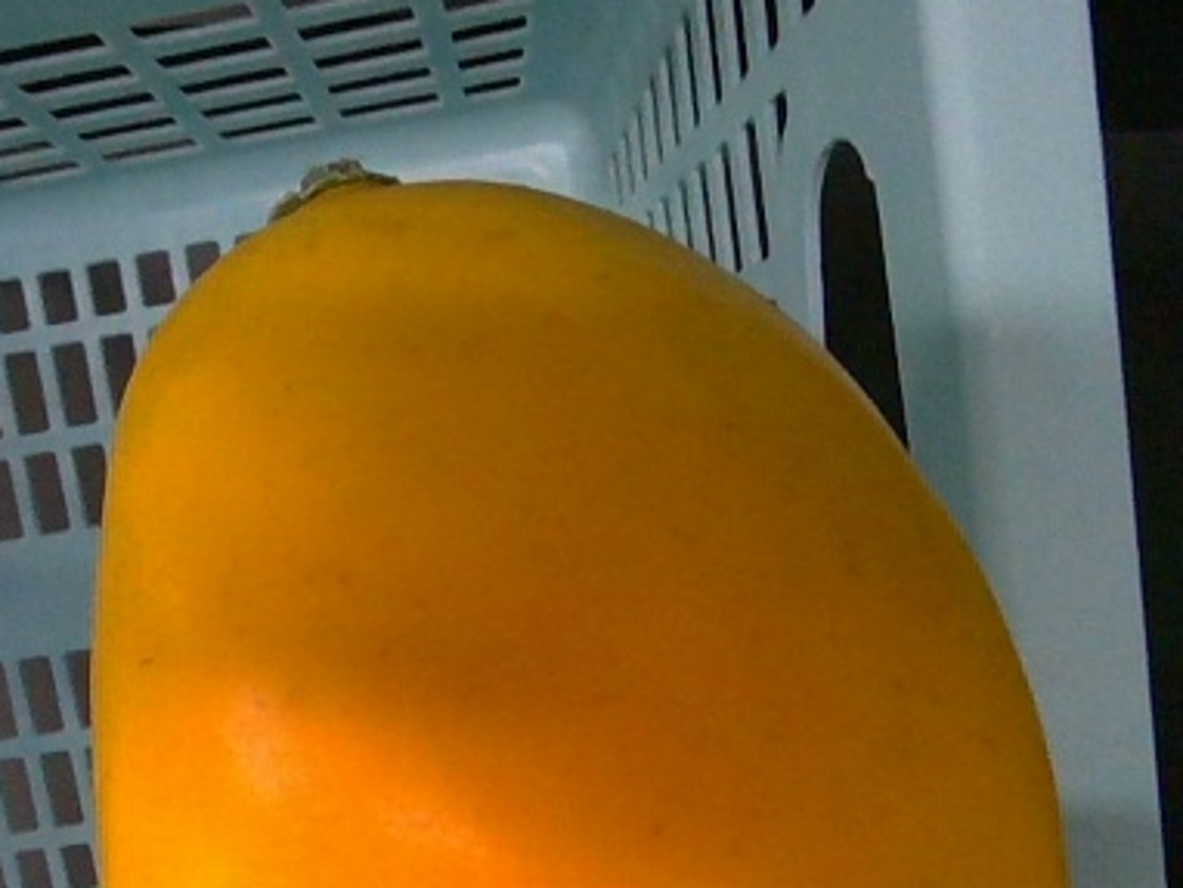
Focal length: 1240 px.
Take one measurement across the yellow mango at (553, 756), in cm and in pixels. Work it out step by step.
True size ≈ 5.3 cm
Endpoints: (97, 756), (1045, 756)
Apparent size = 1045 − 97 = 948 px
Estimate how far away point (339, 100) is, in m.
0.279
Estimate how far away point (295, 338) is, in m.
0.069
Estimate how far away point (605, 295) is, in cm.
6.9
